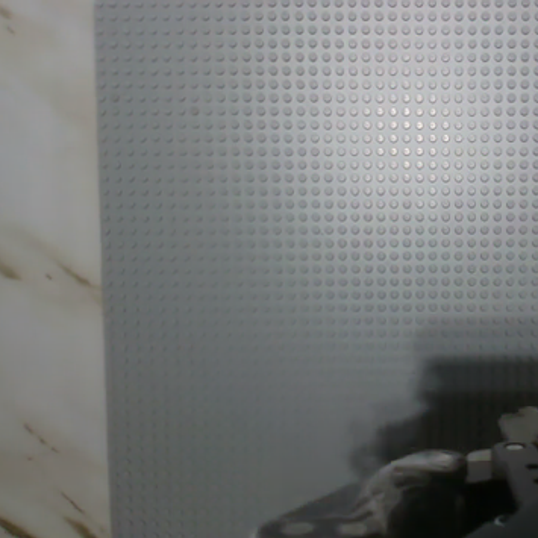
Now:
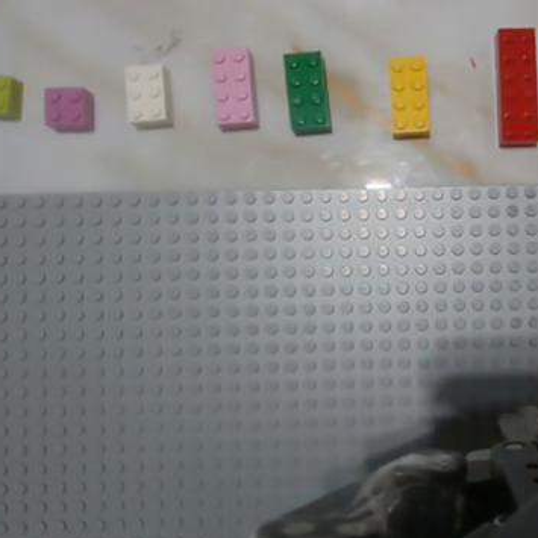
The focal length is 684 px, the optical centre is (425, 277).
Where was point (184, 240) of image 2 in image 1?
[398, 33]
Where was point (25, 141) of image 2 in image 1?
out of view
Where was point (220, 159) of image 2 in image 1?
out of view
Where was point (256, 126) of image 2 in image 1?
out of view
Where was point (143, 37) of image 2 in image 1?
out of view
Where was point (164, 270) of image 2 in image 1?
[384, 55]
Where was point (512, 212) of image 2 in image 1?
out of view
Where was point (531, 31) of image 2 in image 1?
out of view
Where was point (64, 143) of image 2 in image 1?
out of view
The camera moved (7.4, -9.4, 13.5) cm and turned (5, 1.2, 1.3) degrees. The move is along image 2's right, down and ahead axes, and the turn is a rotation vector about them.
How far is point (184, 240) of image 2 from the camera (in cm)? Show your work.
In image 1: (398, 33)
Lens distortion: small
Corrected for the turn = (398, 33) rotated by (-5, -1.2, -1.3) degrees = (380, 99)
Parallax in x = 380 - 184 = 196 px
Pixels from centre = 380 - 425 = -45 px
Depth = (focal length · move right - pixels from centre · move ahead) / parallax = (684 · 7.4 - (-45) · 13.5) / 196 = (5061.6 - (-607.5)) / 196 = 5669.1 / 196 = 28.9 cm
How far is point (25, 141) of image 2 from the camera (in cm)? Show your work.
In image 1: out of view, so can't triangulate
Depth by eye ≈ 29.1 cm
